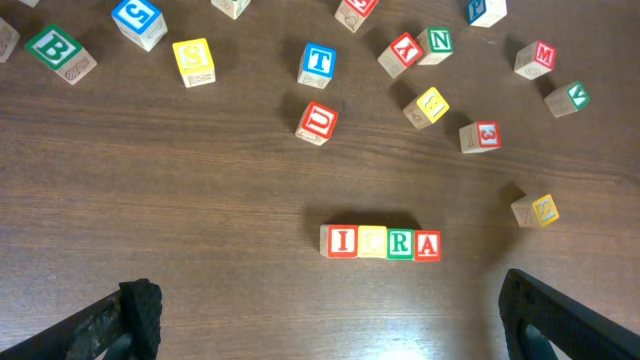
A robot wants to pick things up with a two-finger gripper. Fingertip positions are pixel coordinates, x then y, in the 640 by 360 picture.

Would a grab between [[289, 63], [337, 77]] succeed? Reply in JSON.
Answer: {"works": true}

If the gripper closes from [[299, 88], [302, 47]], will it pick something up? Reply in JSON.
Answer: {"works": true}

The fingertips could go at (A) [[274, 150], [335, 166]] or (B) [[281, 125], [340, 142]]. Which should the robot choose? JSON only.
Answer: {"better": "B", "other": "misses"}

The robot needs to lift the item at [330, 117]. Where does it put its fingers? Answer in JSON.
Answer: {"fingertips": [[290, 116], [336, 137]]}

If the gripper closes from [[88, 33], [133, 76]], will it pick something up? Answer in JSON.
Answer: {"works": false, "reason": "slips"}

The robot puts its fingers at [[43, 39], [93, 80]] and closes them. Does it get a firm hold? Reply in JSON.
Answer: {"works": true}

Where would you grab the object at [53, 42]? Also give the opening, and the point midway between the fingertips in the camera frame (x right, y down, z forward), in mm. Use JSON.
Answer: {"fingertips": [[42, 86], [92, 34]], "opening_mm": 63, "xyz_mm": [-226, -108, 288]}

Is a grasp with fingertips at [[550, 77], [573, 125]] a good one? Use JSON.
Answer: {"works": true}

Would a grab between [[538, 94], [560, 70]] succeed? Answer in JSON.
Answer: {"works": false, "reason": "slips"}

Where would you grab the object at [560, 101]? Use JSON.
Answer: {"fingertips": [[551, 85], [569, 118]]}

